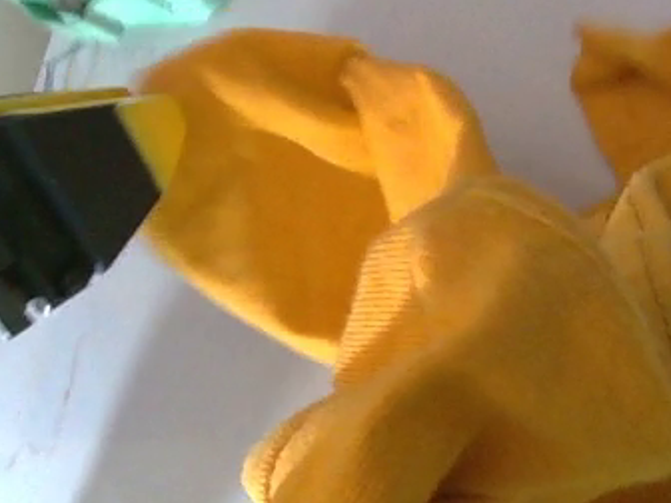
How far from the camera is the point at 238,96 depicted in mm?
307

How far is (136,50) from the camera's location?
0.614 m

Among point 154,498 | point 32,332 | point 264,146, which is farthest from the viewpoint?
point 32,332

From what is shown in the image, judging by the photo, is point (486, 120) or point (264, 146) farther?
point (486, 120)

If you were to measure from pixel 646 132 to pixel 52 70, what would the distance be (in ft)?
1.786

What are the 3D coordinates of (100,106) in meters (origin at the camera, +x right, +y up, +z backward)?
(-0.081, 0.050, -0.273)

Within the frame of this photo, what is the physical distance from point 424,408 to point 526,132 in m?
0.314

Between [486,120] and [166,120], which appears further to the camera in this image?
[486,120]

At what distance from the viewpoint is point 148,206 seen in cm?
28.7

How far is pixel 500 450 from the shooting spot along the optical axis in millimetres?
80

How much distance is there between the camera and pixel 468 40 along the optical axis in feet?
1.323

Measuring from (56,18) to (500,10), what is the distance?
360mm

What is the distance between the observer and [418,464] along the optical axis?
74 mm

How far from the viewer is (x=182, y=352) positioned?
1.649ft

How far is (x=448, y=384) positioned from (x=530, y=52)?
1.085 feet

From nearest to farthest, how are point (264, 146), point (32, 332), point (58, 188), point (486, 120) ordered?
point (58, 188), point (264, 146), point (486, 120), point (32, 332)

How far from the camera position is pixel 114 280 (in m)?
0.571

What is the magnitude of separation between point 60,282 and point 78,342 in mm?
326

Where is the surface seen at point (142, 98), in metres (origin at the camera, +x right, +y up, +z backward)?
(-0.069, 0.055, -0.285)

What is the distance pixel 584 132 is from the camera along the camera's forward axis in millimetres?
350

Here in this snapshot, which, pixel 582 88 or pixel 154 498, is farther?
pixel 154 498

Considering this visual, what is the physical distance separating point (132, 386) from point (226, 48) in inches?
11.69

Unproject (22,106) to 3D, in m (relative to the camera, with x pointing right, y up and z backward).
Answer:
(-0.123, 0.057, -0.314)
